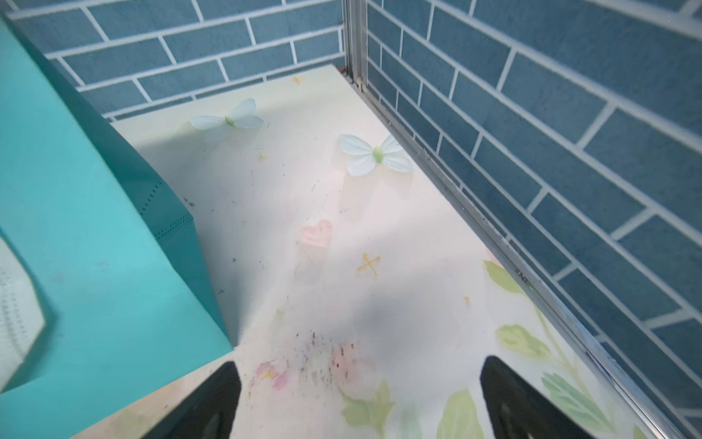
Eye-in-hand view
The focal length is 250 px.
How much distance separates the camera from the spot at [355, 361]? (Unit: cm) A rough figure will do. Number only.
21
How much distance separates the camera from the spot at [414, 21]? (Unit: cm) A rough figure will do. Number only.
34
How much distance separates the camera from the spot at [259, 359]? (Unit: cm) A rough figure will do. Number only.
21
How much distance separates the camera from the spot at [405, 239]? (Unit: cm) A rough figure will do. Number only.
27
How much distance separates the camera from the spot at [455, 322]? (Unit: cm) A rough figure will do. Number only.
22
How much distance separates the camera from the spot at [249, 419]? (Unit: cm) A rough figure will do. Number only.
19
